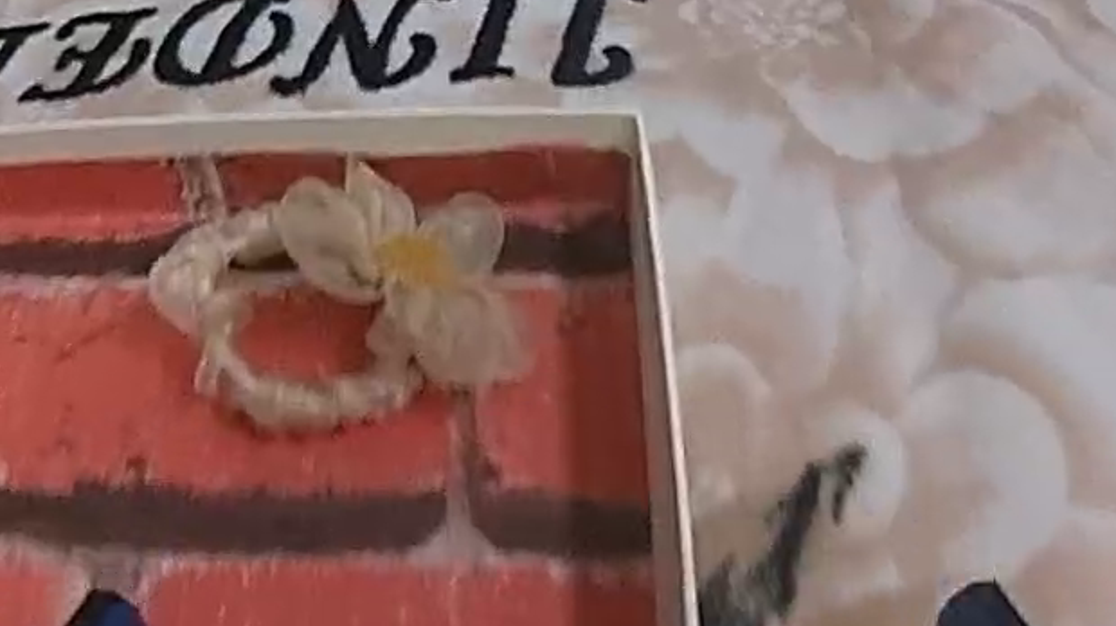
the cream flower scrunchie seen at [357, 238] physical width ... 7.8 centimeters.
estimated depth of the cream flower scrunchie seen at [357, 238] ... 25.8 centimeters.
